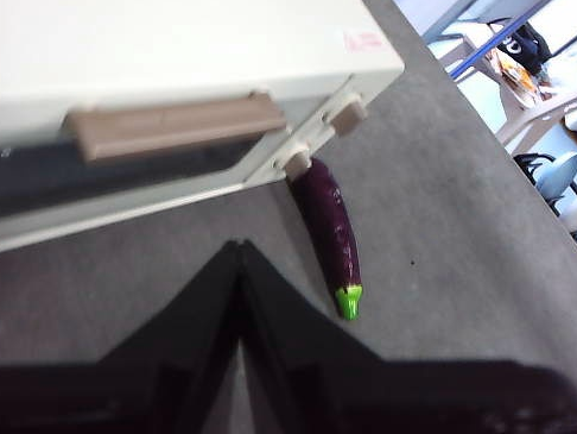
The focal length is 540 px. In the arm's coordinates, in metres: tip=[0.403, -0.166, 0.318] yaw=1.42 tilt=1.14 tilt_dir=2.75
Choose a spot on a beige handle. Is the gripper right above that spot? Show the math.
Beige handle: at (151, 130)
Where the gripper would land: below the picture
Error right in the picture ~ 0.003 m
Error up in the picture ~ 0.139 m
Picture right, in the arm's axes = (cos(yaw), sin(yaw)) = (cos(1.42), sin(1.42)) = (0.150, 0.989)
Picture up, in the arm's axes = (-sin(yaw), cos(yaw)) = (-0.989, 0.150)
Move = error right * picture right + error up * picture up = 0.003 * (0.150, 0.989) + 0.139 * (-0.989, 0.150) = (-0.137, 0.024) m
Target = tip + move = (0.403, -0.166) + (-0.137, 0.024) = (0.266, -0.142) m
Length of the move = sqrt((-0.137)**2 + 0.024**2) = 0.139 m
Lined up (within 0.02 m)? 0.139 >= 0.02, so no
